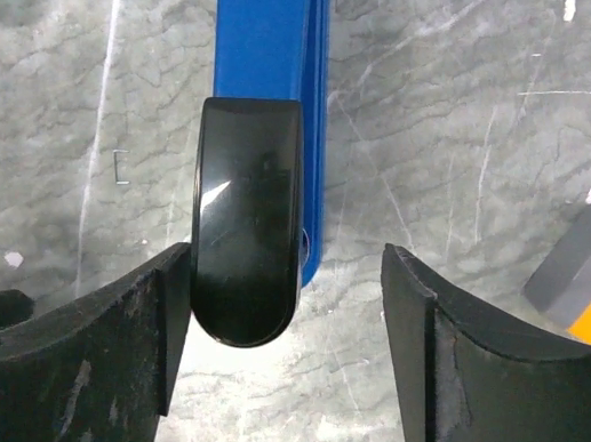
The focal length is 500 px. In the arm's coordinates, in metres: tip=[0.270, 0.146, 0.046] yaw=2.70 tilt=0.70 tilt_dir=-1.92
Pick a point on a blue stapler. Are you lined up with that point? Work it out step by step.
Blue stapler: at (260, 190)
Where the gripper would land, going straight down: (288, 258)
Offset right in the picture ≈ -0.004 m
Offset up in the picture ≈ 0.025 m
Picture right, in the arm's axes = (cos(yaw), sin(yaw)) = (cos(2.70), sin(2.70)) = (-0.904, 0.427)
Picture up, in the arm's axes = (-sin(yaw), cos(yaw)) = (-0.427, -0.904)
Move = offset right × picture right + offset up × picture up = -0.004 × (-0.904, 0.427) + 0.025 × (-0.427, -0.904) = (-0.007, -0.024) m
Goal = tip + move = (0.270, 0.146) + (-0.007, -0.024) = (0.263, 0.122) m
Distance to move = √((-0.007)² + (-0.024)²) = 0.025 m
Lined up (within 0.02 m)? 0.025 ≥ 0.02, so no
